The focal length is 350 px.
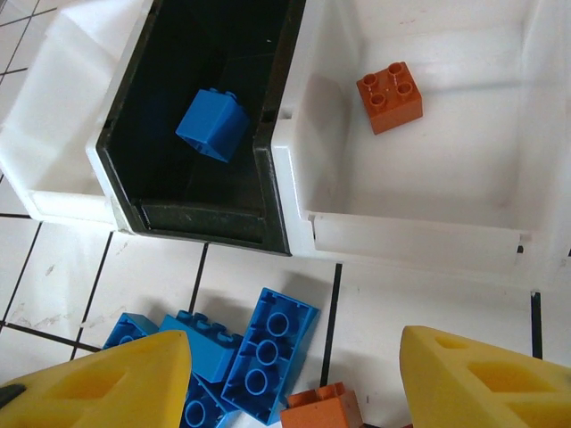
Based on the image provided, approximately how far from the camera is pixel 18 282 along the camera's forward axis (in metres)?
0.324

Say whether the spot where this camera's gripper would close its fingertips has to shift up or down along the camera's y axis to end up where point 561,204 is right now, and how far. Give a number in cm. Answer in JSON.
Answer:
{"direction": "up", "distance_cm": 3.9}

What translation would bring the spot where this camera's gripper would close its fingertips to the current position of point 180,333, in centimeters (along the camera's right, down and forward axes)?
(-2.8, -0.6, -0.6)

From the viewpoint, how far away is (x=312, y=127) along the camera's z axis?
178 millimetres

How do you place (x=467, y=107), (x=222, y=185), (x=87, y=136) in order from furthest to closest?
(x=87, y=136) → (x=222, y=185) → (x=467, y=107)

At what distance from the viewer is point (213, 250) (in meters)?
0.252

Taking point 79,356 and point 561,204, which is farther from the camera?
point 79,356

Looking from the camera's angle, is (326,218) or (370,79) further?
(370,79)

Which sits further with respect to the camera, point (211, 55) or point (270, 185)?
point (211, 55)

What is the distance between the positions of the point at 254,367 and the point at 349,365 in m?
0.052

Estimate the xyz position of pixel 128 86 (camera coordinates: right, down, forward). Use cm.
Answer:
(-9.9, -8.3, 22.1)

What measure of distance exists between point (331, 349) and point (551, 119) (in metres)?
0.153

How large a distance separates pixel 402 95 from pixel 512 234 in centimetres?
10.0

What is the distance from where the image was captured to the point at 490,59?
0.704 ft

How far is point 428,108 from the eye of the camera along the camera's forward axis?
0.720ft

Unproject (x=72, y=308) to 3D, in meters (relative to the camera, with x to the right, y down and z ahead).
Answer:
(-0.175, 0.075, 0.287)

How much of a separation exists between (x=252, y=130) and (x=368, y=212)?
0.370 feet

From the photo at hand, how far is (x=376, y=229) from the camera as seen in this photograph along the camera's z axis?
166 millimetres

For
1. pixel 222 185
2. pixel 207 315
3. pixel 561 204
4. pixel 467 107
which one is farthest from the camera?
pixel 222 185

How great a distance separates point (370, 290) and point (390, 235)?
0.161ft

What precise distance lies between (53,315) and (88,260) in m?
0.053

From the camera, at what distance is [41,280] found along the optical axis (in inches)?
12.33

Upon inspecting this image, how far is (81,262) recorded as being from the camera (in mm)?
301

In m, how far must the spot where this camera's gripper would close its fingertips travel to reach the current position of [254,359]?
0.114

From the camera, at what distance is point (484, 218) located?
0.617ft

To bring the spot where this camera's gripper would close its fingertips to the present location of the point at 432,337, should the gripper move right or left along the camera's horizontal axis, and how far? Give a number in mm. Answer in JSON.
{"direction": "right", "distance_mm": 32}

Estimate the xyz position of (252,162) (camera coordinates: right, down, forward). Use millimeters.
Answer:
(-24, -40, 259)
